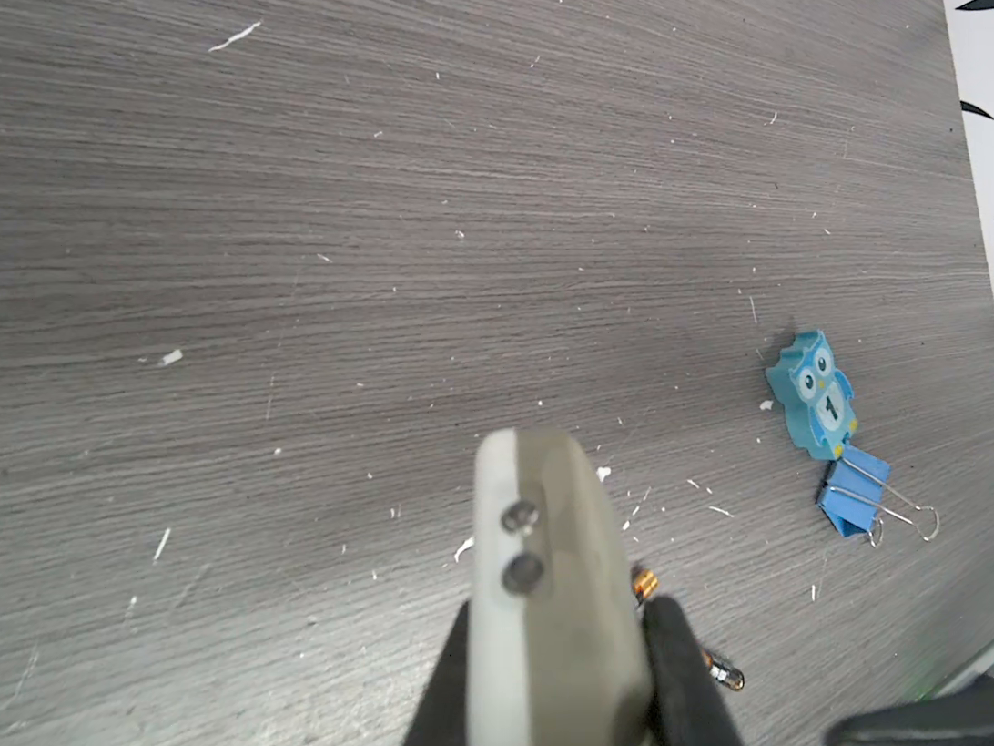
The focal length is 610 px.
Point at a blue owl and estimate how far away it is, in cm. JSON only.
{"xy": [811, 387], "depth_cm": 38.8}
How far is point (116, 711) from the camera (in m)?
0.190
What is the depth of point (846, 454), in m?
0.411
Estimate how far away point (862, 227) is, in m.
0.487
